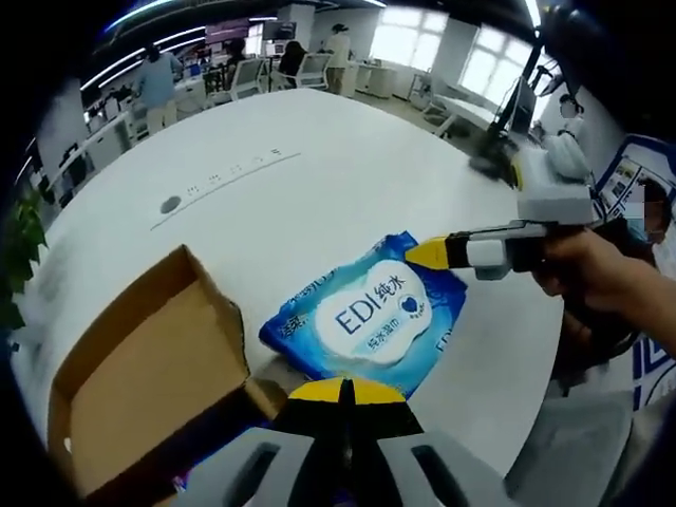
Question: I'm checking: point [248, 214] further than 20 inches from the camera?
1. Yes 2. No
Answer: 2

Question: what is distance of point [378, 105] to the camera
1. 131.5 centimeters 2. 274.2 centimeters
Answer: 2

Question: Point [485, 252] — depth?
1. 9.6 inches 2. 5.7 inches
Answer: 2

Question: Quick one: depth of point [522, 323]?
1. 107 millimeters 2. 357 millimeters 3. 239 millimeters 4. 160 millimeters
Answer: 3

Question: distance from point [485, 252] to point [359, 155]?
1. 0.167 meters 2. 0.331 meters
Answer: 2

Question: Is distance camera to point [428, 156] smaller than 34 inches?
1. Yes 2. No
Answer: 1

